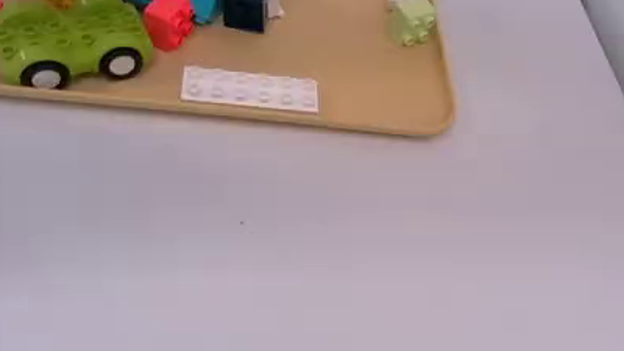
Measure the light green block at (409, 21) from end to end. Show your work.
Real size ≈ 3.8 cm
Endpoints: (389, 21), (434, 21)
Size in pixels = 434 - 389 = 45 px
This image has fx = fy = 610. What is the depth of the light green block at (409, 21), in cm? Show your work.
Distance = focal length × real size / size in pixels = 610 × 3.8 / 45 = 51.5 cm
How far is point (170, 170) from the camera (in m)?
0.398
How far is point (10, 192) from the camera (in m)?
0.362
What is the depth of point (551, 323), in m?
0.404
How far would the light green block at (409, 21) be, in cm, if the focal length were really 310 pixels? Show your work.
Distance = focal length × real size / size in pixels = 310 × 3.8 / 45 = 26.2 cm
